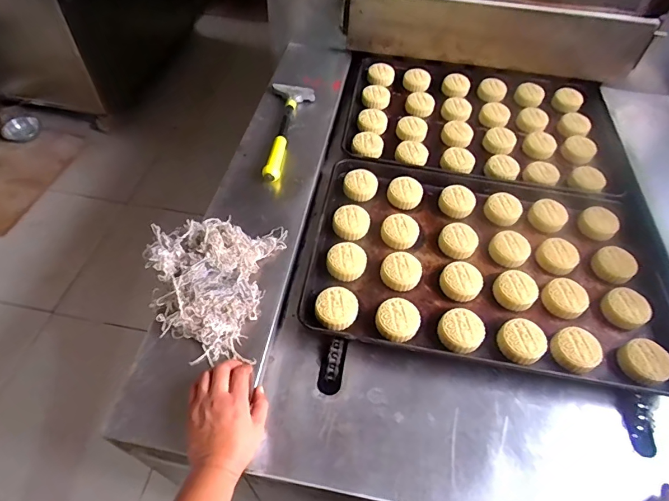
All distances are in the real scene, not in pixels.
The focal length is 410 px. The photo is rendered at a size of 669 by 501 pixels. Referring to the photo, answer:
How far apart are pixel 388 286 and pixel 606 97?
832mm

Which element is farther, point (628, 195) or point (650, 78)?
point (650, 78)

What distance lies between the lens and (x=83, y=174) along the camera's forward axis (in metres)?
2.04

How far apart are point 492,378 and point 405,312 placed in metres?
0.17

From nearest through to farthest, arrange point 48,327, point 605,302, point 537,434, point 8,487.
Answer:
point 537,434 → point 605,302 → point 8,487 → point 48,327

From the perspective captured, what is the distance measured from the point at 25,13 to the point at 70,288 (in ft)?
3.81

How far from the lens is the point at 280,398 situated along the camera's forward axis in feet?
2.00

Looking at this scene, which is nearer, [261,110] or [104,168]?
[261,110]

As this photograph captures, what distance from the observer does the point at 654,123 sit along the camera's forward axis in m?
1.08

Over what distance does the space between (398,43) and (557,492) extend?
96.7 cm

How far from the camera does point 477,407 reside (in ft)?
2.05

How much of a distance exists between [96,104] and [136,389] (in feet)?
6.46

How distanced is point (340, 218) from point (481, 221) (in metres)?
0.29

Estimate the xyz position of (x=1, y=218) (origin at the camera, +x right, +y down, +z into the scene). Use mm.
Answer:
(-1475, -142, 1802)

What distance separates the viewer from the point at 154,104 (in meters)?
2.26

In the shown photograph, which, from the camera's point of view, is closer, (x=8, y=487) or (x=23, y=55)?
(x=8, y=487)

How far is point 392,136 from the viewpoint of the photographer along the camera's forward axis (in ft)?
3.09

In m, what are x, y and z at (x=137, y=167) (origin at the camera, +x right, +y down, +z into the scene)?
(-1.051, -0.444, 2.186)

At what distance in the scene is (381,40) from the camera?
1.02 metres

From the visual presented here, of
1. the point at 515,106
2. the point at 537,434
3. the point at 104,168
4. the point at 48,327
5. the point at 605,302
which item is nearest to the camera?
the point at 537,434

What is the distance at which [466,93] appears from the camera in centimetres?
103.5

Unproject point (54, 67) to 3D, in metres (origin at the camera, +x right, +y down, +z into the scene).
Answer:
(-1.316, -0.859, 1.910)

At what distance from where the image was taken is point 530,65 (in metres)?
1.12
